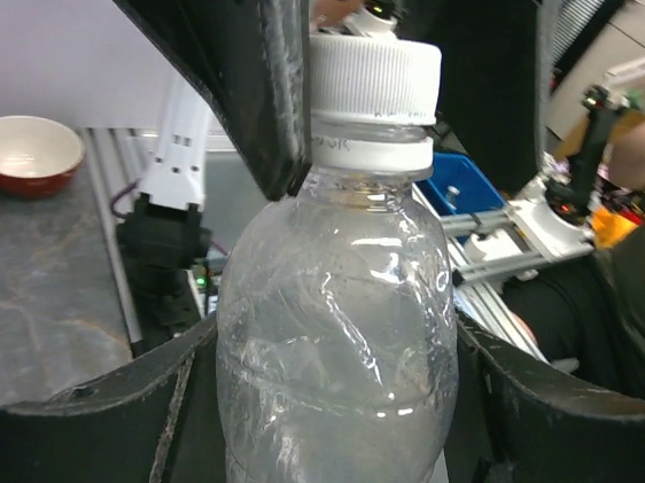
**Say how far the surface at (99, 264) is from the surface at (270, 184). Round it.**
55 centimeters.

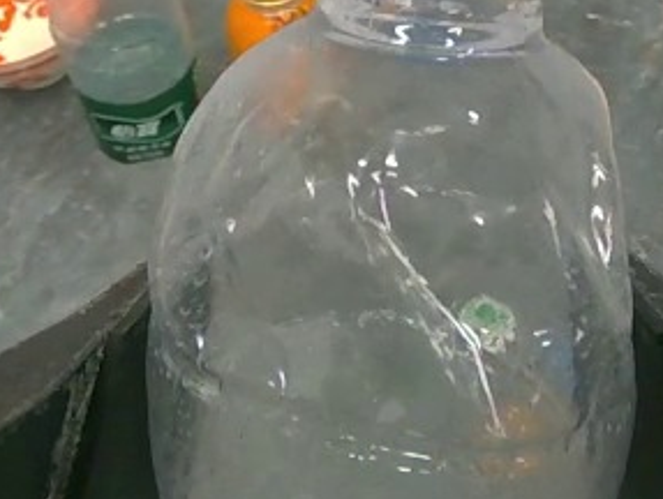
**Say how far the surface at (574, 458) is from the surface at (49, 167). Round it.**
54 centimeters.

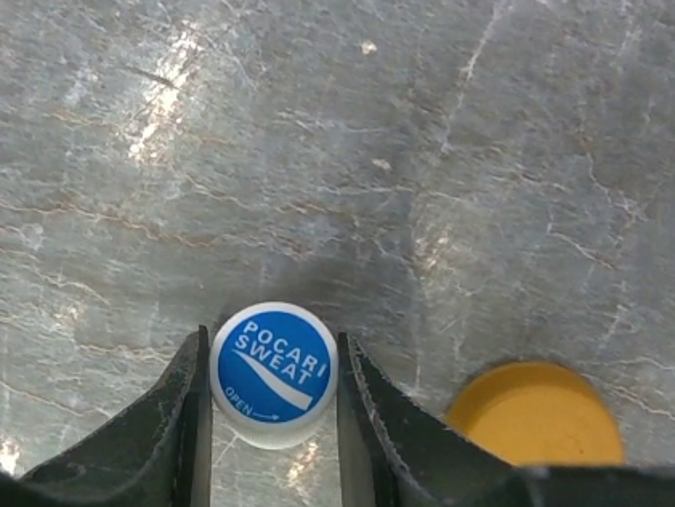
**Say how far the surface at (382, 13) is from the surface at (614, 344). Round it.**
9 centimeters.

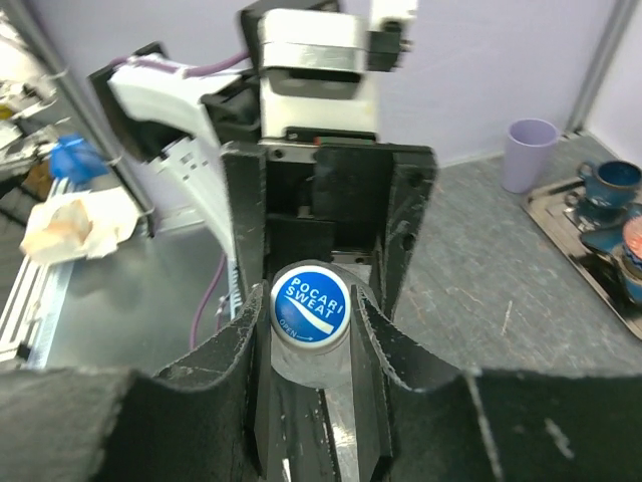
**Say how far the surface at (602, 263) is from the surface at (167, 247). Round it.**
82 centimeters.

